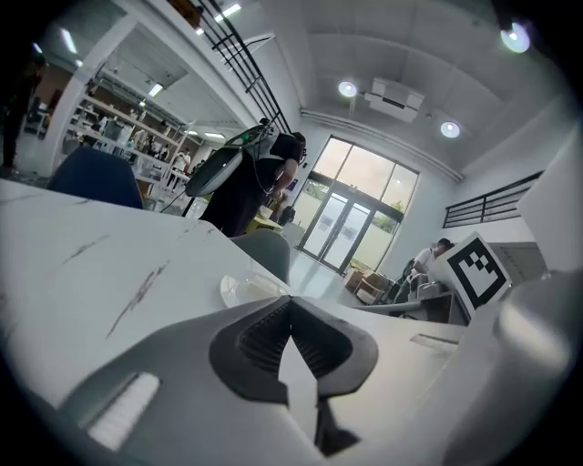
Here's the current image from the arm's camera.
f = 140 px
**Question:** depth of the point at (x=199, y=123)
Round it.
**Answer:** About 3.5 metres

**Question:** Which is closer to the camera if you compare the point at (x=323, y=234) and the point at (x=200, y=293)?
**Answer:** The point at (x=200, y=293)

**Question:** Which is closer: the point at (x=211, y=114), the point at (x=276, y=149)?
**Answer:** The point at (x=276, y=149)

**Question:** closest to cam between the point at (x=366, y=293) and the point at (x=335, y=156)?
**Answer:** The point at (x=366, y=293)

